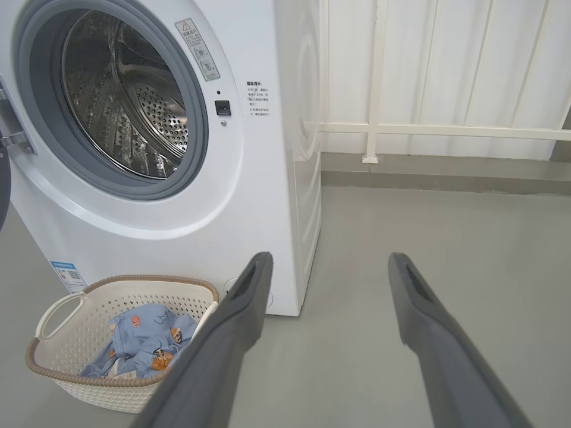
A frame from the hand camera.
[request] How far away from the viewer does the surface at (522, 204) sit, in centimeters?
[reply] 96.6
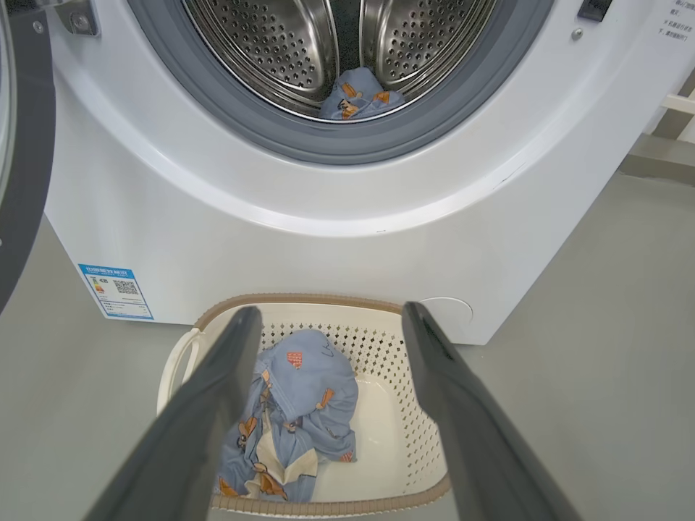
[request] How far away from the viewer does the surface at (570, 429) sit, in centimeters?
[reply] 48.7
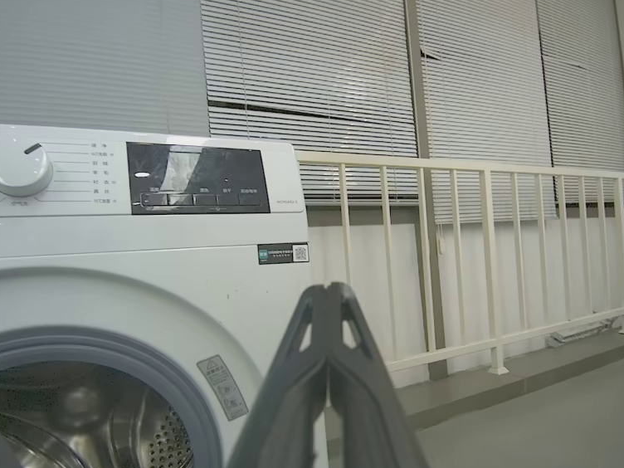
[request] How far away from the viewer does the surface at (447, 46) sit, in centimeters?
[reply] 188.3
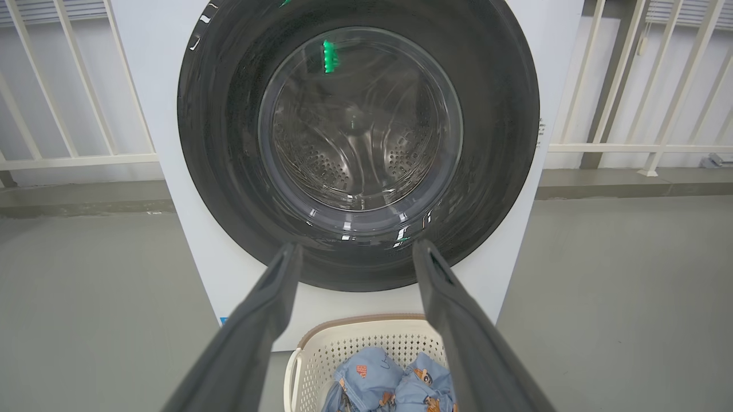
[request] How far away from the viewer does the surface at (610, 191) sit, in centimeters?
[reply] 127.8
